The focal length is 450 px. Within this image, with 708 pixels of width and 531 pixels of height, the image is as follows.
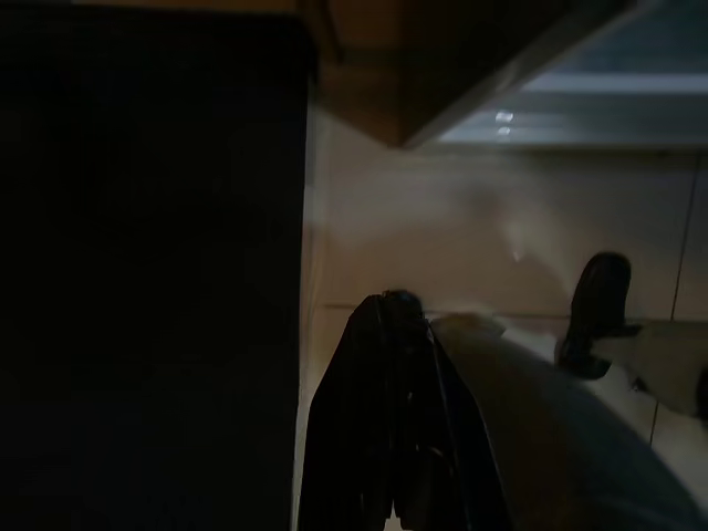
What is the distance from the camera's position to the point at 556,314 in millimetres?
670

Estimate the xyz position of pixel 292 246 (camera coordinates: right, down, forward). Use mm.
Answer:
(-93, -26, 652)

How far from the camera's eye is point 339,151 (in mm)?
634

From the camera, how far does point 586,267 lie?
0.66 metres

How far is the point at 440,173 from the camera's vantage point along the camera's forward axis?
0.64 metres

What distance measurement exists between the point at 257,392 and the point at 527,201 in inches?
19.25

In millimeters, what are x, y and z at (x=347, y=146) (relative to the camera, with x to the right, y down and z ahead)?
(-13, -165, 633)

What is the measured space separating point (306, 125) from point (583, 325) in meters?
0.49

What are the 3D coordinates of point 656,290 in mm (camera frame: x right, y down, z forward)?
(448, 39, 670)

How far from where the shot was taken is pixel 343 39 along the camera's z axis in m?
0.59

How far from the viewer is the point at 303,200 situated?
642 mm

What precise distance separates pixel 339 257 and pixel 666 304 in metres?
0.50

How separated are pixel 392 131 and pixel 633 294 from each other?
0.43 meters

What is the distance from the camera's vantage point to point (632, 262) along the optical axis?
0.66m

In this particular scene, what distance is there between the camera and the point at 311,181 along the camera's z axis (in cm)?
64.2

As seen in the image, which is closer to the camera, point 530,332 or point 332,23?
point 332,23

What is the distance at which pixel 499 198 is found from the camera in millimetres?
645

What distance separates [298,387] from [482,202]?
0.39m

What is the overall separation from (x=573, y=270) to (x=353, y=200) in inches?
13.38
